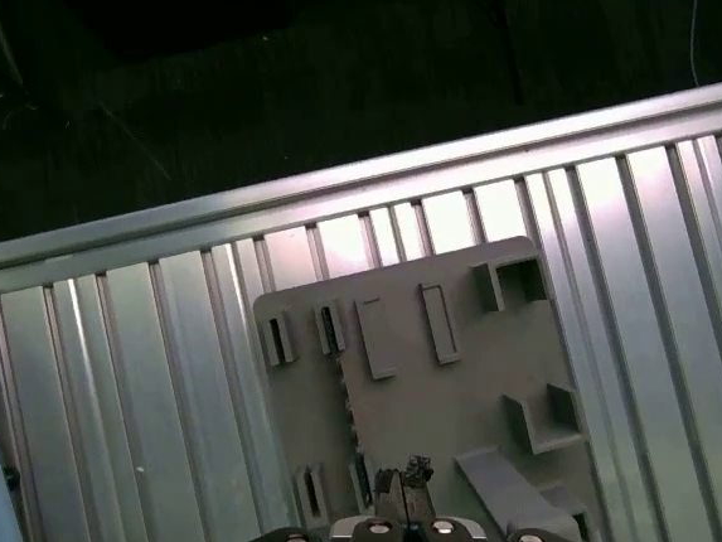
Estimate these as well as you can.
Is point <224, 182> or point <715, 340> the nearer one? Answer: point <715, 340>
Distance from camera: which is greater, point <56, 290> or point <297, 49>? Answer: point <297, 49>
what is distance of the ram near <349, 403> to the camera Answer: approximately 35.2 cm
